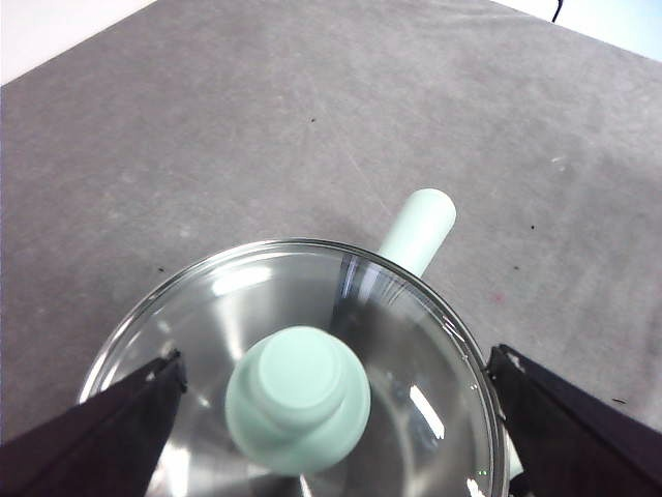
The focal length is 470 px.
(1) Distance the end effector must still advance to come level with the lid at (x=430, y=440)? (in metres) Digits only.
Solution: 0.038
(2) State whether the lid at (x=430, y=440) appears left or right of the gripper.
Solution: right
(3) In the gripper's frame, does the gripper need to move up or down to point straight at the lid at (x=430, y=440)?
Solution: down
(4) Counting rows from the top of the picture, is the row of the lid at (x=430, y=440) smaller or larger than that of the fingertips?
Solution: larger
